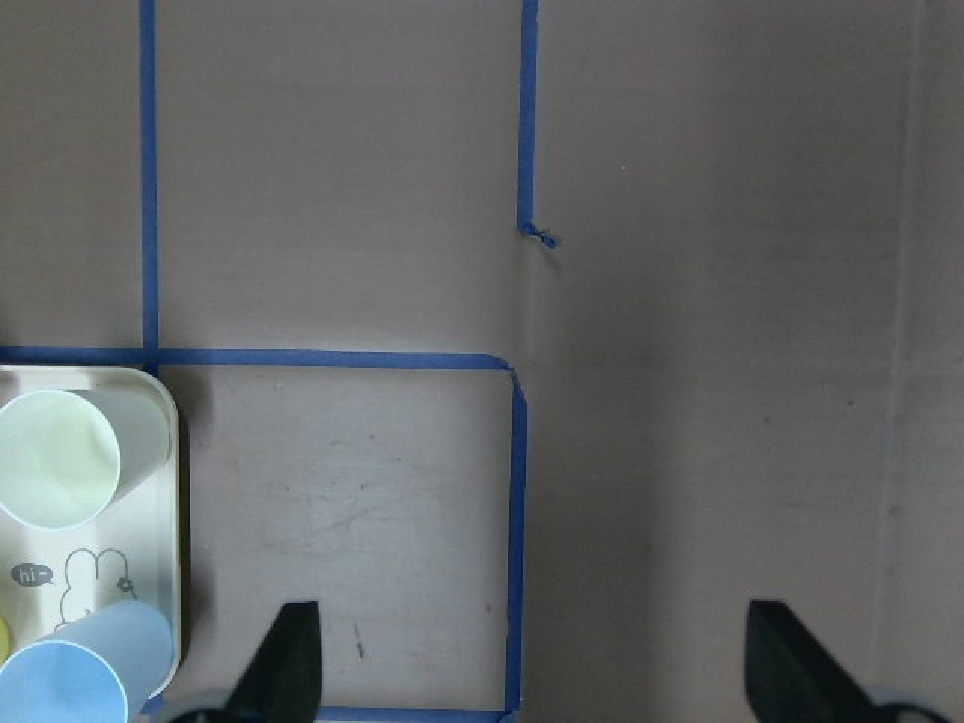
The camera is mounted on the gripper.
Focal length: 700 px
The left/right gap between the gripper fingers and the pale green cup located at (x=61, y=460) measures 29.0 cm to the left.
Straight-line range from the fingertips to the blue cup located at (x=76, y=695): 41.1 cm.
Projected onto the approach axis, the distance from the fingertips to the pale green cup located at (x=61, y=460) comes to 28.7 cm.
